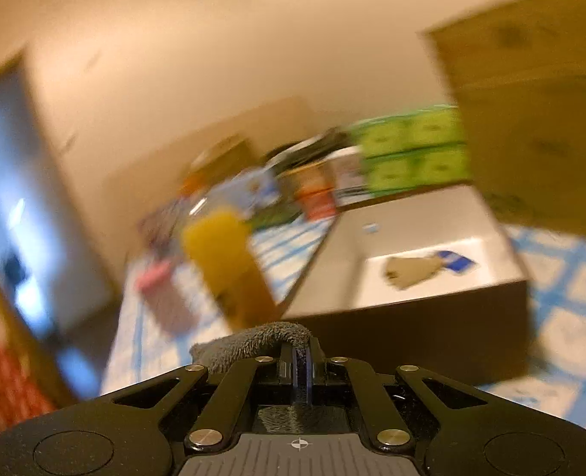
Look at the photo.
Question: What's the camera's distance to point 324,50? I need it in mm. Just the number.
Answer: 1559

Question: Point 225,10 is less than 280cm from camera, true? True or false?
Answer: true

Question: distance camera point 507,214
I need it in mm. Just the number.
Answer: 513

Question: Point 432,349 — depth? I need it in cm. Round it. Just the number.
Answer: 25

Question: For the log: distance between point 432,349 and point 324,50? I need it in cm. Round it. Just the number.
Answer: 174

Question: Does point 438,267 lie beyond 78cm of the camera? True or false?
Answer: false

